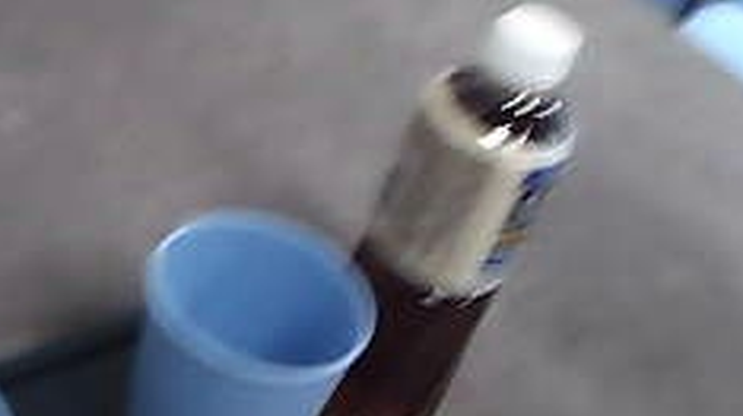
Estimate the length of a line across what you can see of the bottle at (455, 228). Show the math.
Actual span ≈ 5.9 cm
Edges: (381, 191), (512, 257)
Span in the image = √((512 - 381)² + (257 - 191)²) = 147 px
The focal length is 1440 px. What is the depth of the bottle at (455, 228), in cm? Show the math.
Depth = focal length · actual span / span in the image = 1440 · 5.9 / 147 = 57.8 cm
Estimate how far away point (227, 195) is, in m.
0.75
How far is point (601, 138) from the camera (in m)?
0.93
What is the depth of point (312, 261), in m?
0.56
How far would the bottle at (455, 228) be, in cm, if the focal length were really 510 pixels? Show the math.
Depth = focal length · actual span / span in the image = 510 · 5.9 / 147 = 20.5 cm
